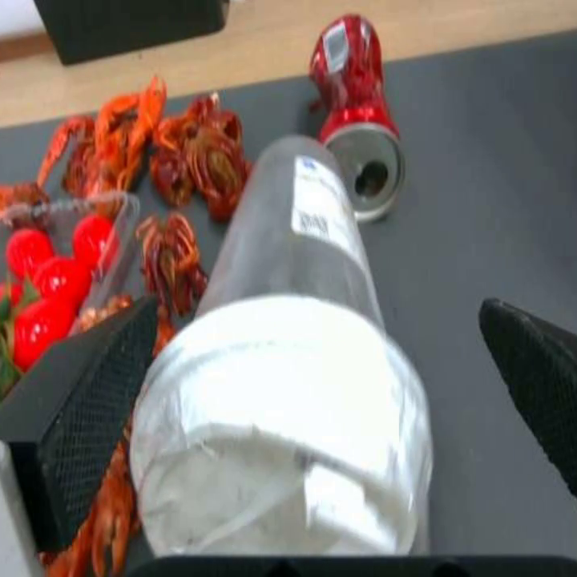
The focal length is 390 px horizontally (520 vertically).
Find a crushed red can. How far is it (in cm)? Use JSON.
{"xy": [352, 87], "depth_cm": 25.9}
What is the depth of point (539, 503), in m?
0.15
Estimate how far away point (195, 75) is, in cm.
43.2
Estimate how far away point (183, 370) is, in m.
0.09
